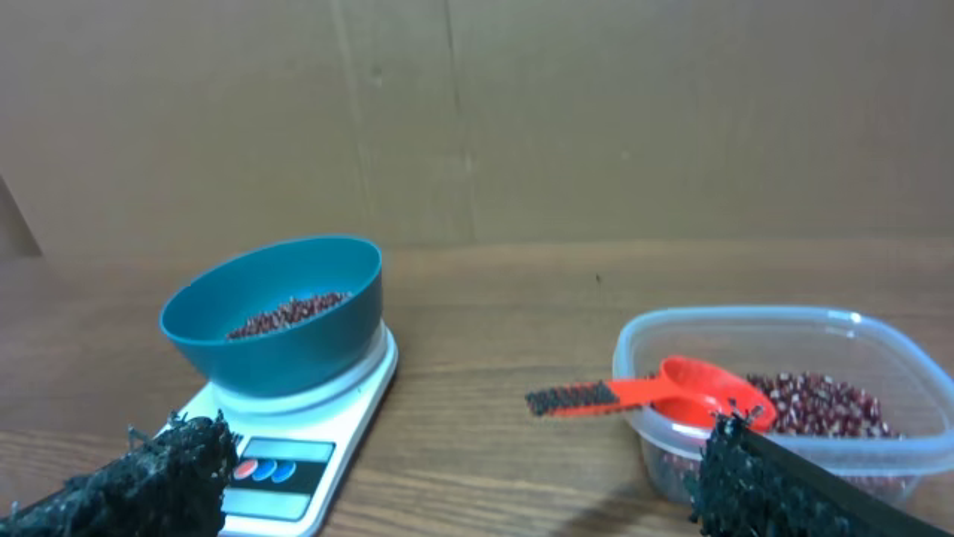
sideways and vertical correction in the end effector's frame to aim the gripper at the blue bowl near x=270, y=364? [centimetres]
Left 13 centimetres; down 12 centimetres.
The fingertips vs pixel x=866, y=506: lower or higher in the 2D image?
Higher.
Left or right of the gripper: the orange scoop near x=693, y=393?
Right.
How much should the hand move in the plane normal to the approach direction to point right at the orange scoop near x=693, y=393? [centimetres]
Right 13 centimetres; down 11 centimetres.
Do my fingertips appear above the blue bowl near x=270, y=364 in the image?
No.
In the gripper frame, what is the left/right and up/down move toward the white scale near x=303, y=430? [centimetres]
Left 12 centimetres; down 17 centimetres.
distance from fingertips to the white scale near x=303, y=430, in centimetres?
About 28 centimetres.
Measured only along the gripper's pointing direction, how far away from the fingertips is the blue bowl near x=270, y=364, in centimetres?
About 19 centimetres.
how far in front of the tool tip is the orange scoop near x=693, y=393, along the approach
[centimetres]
About 16 centimetres.
